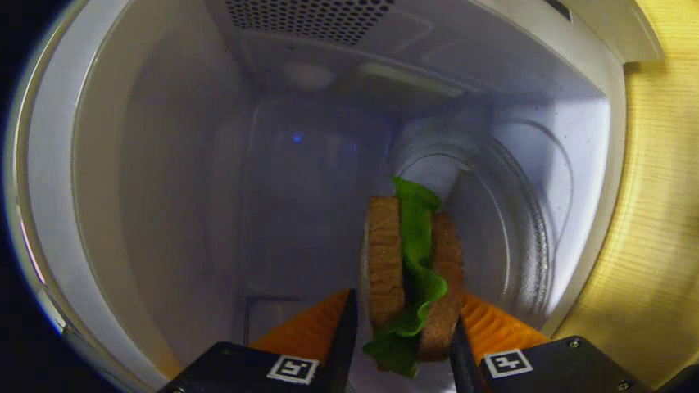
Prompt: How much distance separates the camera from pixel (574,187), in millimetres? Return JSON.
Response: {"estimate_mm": 93}

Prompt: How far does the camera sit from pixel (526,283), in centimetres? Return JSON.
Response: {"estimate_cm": 11.6}

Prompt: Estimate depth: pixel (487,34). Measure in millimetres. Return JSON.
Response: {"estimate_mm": 59}

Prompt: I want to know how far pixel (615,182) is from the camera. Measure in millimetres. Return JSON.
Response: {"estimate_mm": 81}

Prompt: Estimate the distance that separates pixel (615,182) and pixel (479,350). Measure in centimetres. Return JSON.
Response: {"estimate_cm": 11.5}

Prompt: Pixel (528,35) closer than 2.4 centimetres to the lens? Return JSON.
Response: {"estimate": false}

